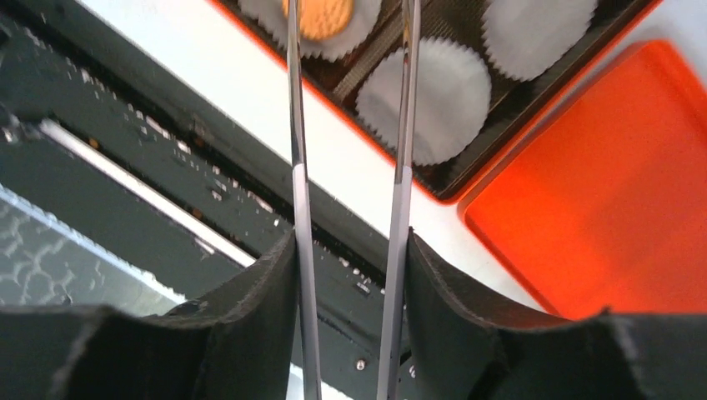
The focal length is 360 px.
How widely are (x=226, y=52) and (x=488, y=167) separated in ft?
0.67

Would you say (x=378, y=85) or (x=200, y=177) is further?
(x=200, y=177)

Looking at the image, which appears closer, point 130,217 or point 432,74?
point 432,74

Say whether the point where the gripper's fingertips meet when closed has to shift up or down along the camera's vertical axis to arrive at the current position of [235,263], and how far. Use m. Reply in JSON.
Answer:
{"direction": "down", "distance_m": 0.039}

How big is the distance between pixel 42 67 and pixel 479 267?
38.4 centimetres

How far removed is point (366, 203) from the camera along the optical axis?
0.30 meters

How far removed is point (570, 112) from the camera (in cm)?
28.5

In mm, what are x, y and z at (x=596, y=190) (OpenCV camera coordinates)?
(208, -8, 309)

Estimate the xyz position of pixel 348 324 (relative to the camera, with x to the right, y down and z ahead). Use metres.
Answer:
(-0.007, 0.118, 0.341)

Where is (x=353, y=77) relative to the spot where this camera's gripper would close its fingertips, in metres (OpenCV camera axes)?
(0.000, -0.097, 0.085)

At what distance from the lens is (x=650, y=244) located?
12.99 inches

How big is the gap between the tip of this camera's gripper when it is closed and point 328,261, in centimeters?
17.6

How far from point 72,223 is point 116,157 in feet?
0.23

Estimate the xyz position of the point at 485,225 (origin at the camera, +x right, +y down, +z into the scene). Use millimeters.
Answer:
(113, 22, 314)

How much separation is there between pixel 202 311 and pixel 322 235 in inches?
9.56

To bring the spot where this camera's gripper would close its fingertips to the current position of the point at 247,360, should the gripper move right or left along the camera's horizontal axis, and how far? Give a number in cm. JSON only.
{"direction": "left", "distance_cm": 2.0}

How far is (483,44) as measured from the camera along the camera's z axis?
0.25 meters

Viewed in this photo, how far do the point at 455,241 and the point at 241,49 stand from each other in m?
0.23

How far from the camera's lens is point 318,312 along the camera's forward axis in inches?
13.23

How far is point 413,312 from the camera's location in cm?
12.2

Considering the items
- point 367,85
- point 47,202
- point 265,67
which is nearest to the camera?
point 367,85

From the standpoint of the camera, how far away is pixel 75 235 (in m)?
0.30

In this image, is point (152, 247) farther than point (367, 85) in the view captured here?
Yes

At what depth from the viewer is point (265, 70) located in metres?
0.27

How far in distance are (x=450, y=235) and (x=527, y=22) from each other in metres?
0.18

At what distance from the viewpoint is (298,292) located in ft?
0.44

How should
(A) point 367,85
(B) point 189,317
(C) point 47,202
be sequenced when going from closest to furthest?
1. (B) point 189,317
2. (A) point 367,85
3. (C) point 47,202
